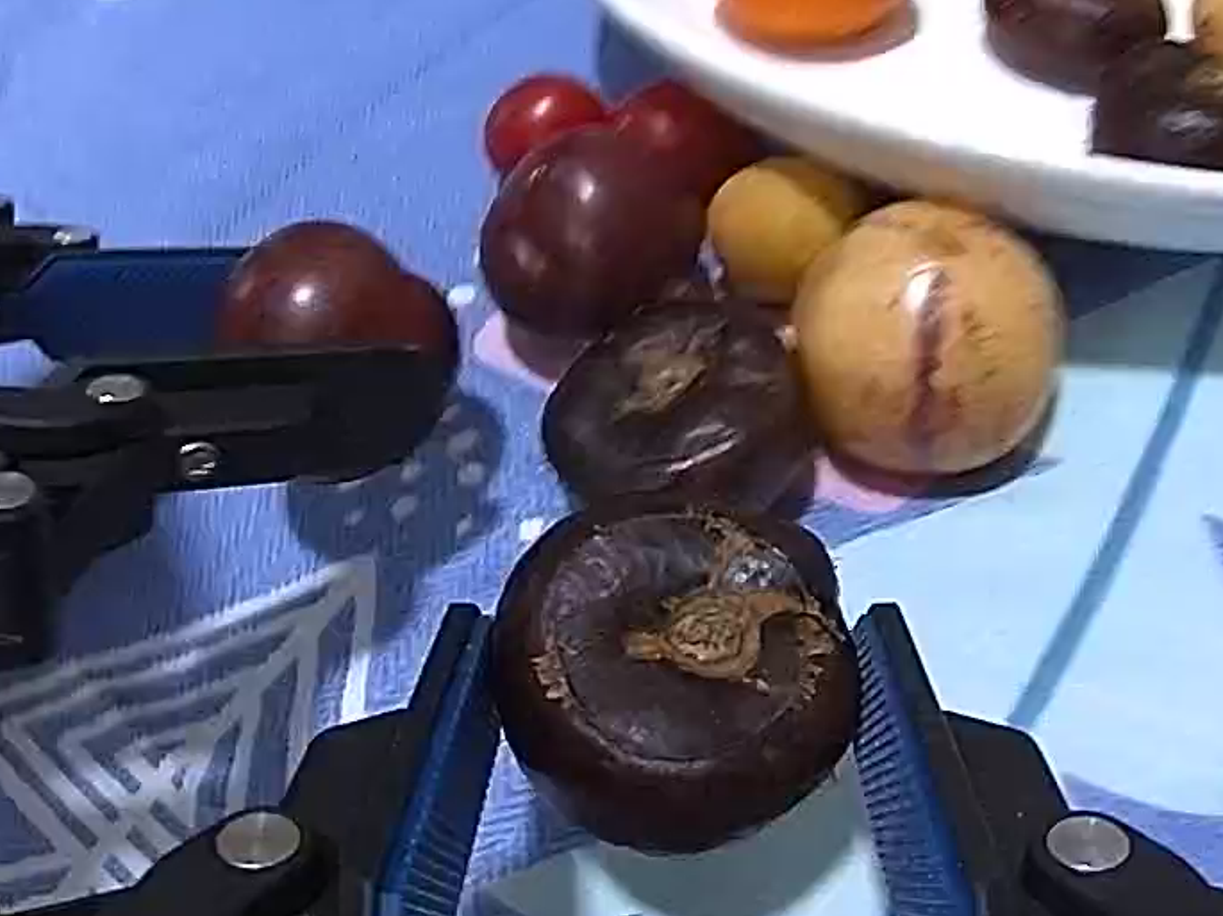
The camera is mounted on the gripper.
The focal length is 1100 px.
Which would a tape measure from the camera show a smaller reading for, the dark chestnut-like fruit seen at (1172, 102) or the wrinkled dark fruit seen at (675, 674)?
the wrinkled dark fruit
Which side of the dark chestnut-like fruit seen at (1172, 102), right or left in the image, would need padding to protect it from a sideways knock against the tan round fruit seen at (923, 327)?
left
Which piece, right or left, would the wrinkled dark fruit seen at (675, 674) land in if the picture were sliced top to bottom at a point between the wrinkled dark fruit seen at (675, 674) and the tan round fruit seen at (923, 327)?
left
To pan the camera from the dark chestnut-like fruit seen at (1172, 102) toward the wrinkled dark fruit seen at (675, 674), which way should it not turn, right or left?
right
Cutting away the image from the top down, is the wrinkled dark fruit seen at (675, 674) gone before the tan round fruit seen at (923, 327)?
no
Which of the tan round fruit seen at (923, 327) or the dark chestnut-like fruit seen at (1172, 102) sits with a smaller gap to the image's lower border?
the tan round fruit
